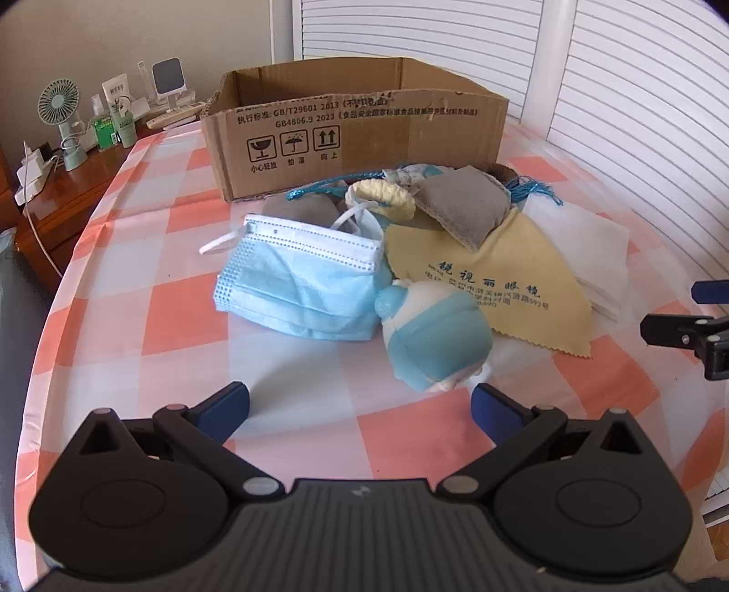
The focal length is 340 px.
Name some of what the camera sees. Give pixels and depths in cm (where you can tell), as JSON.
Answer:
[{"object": "grey pouch", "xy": [469, 204], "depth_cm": 21.5}, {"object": "cream ring", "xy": [381, 195]}, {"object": "blue face mask", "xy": [301, 282], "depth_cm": 16.3}, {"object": "small fan", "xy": [59, 109]}, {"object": "open cardboard box", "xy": [356, 131], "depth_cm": 22.8}]

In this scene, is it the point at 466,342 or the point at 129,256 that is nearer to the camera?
the point at 466,342

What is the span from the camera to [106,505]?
0.135 ft

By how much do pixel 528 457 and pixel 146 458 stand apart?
86 millimetres

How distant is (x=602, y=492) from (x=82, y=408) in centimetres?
21.7

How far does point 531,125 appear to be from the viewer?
0.417m

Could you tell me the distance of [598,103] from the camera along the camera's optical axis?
313 mm

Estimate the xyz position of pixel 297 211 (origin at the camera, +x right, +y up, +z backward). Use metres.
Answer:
(-0.039, 0.058, -0.205)

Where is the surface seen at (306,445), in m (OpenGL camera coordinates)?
(-0.023, -0.059, -0.133)

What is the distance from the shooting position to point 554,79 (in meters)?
0.343

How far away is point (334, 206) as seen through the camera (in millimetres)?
213

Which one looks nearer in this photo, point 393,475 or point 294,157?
point 393,475

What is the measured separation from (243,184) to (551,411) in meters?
0.241

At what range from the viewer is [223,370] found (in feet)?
0.513

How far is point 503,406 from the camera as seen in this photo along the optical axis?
0.346 feet

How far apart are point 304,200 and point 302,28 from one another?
2.902 ft

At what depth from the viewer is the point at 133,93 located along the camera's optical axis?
0.597m

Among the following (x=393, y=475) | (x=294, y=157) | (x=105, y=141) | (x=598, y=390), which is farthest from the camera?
(x=105, y=141)
